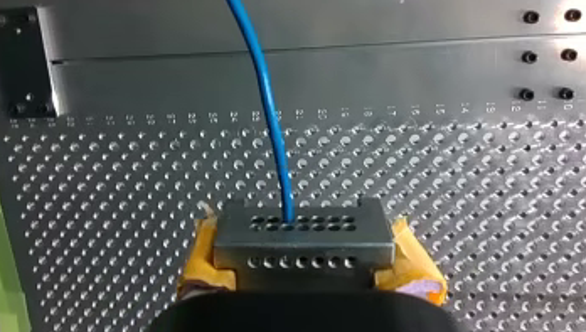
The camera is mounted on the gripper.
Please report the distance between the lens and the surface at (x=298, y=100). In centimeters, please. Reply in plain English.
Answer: From the viewpoint of this photo, the surface at (x=298, y=100) is 44.4 cm away.
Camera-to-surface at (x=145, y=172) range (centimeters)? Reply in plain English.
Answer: The surface at (x=145, y=172) sits 48.6 cm from the camera.
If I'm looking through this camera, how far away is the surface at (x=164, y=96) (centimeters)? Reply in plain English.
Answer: The distance between the lens and the surface at (x=164, y=96) is 46.2 cm.
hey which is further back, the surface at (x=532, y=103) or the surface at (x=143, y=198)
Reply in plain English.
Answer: Out of the surface at (x=532, y=103) and the surface at (x=143, y=198), the one further from the camera is the surface at (x=143, y=198).
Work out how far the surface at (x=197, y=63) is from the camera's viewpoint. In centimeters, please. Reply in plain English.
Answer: The estimated depth of the surface at (x=197, y=63) from the camera is 44.8 cm.
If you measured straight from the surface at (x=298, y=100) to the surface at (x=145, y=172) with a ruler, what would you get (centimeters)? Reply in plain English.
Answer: The actual distance between the surface at (x=298, y=100) and the surface at (x=145, y=172) is close to 16.5 cm.
